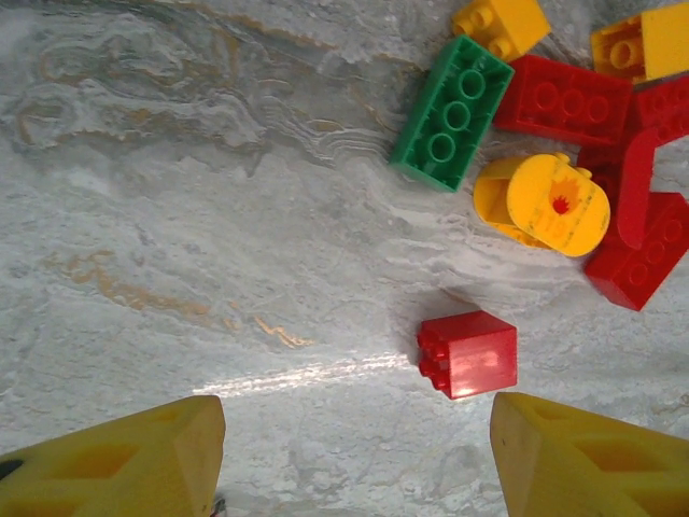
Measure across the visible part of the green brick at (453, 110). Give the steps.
Actual span ≈ 6.4 cm
Edge pixels: (420, 180), (484, 49)
Span in the image = sqrt((484 - 420)^2 + (180 - 49)^2) = 146 px
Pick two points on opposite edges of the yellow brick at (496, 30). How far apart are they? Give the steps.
Actual span ≈ 4.4 cm
Edge pixels: (453, 30), (549, 30)
Span in the image = 549 - 453 = 96 px
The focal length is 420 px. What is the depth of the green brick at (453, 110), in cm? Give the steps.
Distance from the camera = focal length * actual span / span in the image = 420 * 6.4 / 146 = 18.4 cm
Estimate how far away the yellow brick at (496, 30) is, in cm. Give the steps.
Distance from the camera = focal length * actual span / span in the image = 420 * 4.4 / 96 = 19.3 cm
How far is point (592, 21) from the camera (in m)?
0.227
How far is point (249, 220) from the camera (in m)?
0.200
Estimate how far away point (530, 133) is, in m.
0.218
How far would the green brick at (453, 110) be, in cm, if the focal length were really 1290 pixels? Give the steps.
Distance from the camera = focal length * actual span / span in the image = 1290 * 6.4 / 146 = 56.5 cm
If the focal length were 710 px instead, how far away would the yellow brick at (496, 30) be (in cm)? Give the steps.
Distance from the camera = focal length * actual span / span in the image = 710 * 4.4 / 96 = 32.5 cm
